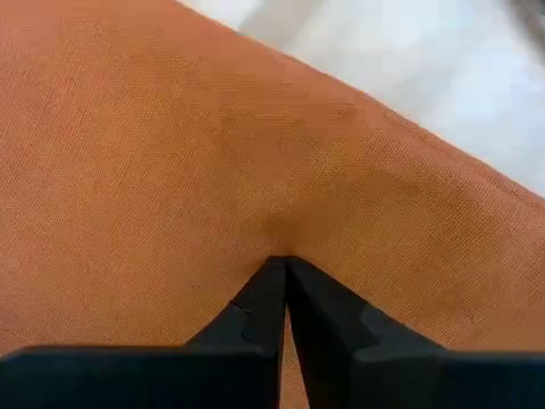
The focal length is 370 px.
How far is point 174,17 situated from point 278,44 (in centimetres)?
3.0

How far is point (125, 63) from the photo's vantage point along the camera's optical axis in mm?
99

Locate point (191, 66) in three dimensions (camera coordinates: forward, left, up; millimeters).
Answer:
(101, 23, 38)

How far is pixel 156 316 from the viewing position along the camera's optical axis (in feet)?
0.360

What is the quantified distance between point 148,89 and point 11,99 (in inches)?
1.53

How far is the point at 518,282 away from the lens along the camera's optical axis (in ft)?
0.360

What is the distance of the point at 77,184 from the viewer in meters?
0.104

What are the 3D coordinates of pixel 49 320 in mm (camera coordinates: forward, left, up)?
(108, 70, -36)

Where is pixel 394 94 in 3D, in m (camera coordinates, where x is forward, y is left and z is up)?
(0.107, -0.034, 0.031)

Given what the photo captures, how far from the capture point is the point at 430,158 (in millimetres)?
105

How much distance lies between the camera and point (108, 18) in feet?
0.320

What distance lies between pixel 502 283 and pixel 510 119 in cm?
4.6

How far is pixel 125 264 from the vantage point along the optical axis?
0.352 ft

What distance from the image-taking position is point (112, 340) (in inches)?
4.33

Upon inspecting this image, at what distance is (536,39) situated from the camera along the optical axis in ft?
0.353

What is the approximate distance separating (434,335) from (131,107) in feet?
0.363

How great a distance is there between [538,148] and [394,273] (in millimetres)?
53
